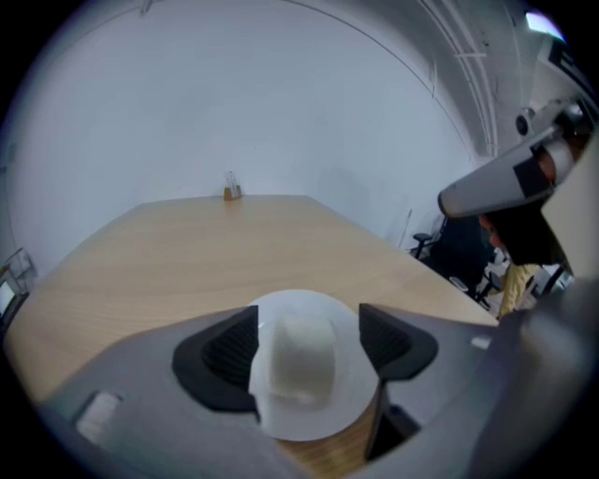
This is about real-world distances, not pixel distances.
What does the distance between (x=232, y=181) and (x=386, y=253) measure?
2.161 ft

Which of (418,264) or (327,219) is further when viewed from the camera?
(327,219)

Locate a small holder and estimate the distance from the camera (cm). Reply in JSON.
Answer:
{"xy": [231, 190], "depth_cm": 57.2}

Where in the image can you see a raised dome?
(297, 356)

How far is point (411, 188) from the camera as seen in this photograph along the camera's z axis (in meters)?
1.195

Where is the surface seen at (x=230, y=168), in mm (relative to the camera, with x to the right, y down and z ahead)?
(-351, -341, 607)

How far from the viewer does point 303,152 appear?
0.706 m

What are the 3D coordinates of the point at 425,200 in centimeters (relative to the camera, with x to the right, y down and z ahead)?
(152.3, -46.9, 139.8)

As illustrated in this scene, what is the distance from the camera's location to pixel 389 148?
898 mm

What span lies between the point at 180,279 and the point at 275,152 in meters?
0.700

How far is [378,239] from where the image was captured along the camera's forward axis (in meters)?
0.379

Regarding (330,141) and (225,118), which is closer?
(225,118)

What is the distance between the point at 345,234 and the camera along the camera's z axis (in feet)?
1.256

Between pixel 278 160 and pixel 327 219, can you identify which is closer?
pixel 327 219

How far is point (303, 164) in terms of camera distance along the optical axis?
738 mm

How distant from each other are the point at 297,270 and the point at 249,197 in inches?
21.17

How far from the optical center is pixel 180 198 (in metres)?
0.555

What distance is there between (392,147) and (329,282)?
1.256 m

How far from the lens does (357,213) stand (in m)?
1.050
